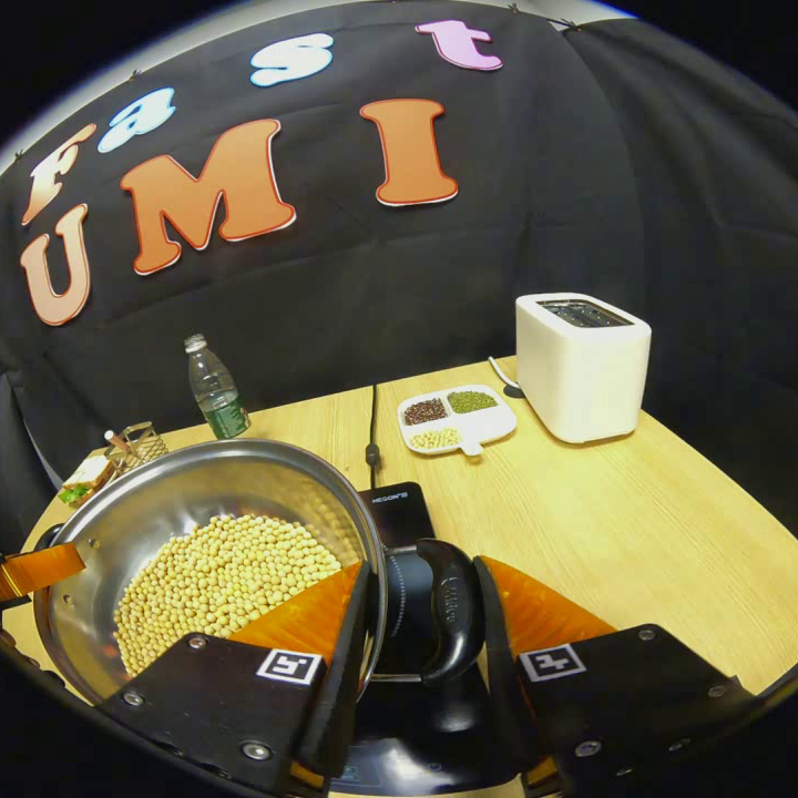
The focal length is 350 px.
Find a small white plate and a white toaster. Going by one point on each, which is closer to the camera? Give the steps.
Small white plate: at (484, 425), depth ≈ 47.3 cm
White toaster: at (583, 341), depth ≈ 33.1 cm
Depths: 33.1 < 47.3
Answer: white toaster
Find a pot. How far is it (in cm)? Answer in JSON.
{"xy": [243, 474], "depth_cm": 23.6}
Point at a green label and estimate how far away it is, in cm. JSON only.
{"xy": [228, 419], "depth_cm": 46.0}
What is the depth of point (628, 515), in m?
0.30
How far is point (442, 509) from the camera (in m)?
0.37
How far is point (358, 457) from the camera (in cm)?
48.2
